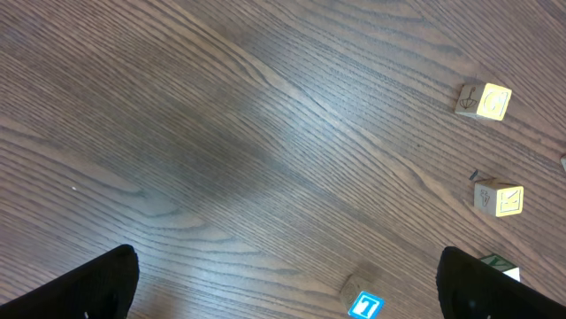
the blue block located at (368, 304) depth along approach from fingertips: 13.0 centimeters
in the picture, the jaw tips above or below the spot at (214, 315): Above
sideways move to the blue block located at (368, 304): Right 8.7 centimeters
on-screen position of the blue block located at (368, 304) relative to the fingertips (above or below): Below
